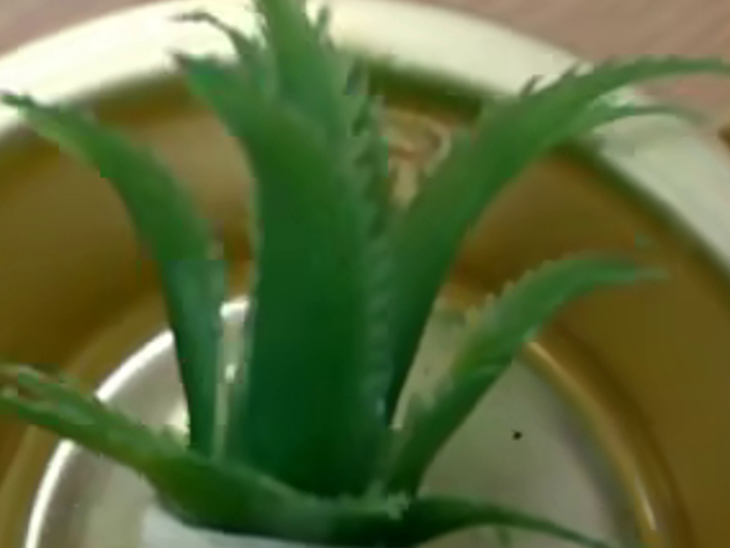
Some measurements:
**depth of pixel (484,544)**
Roughly 7.1 in.

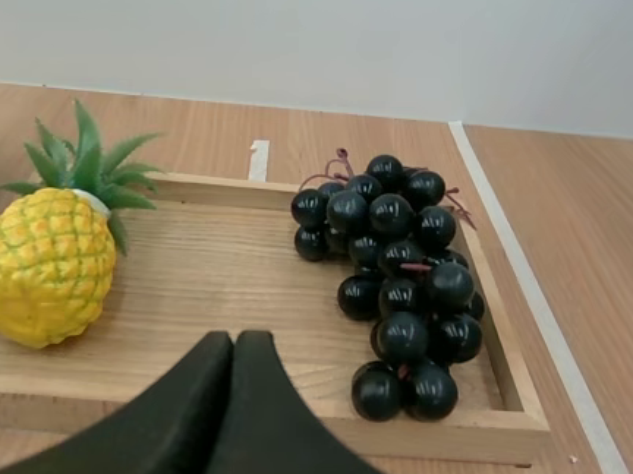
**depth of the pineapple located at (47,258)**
Roughly 8.7 in.

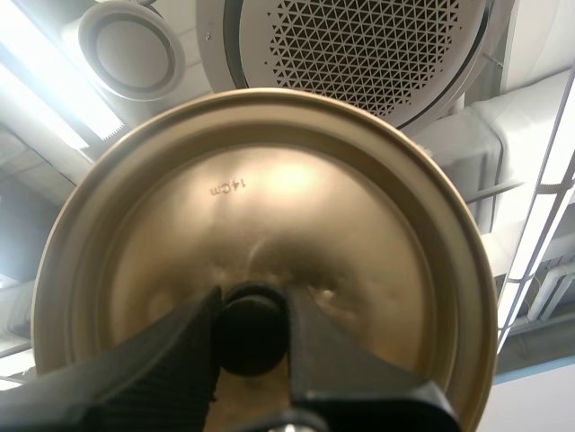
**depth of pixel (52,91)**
Roughly 35.3 in.

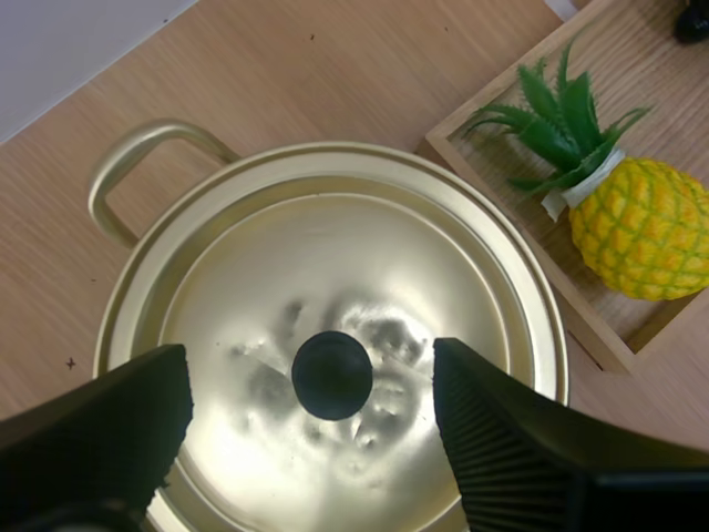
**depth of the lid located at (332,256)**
Roughly 6.4 in.

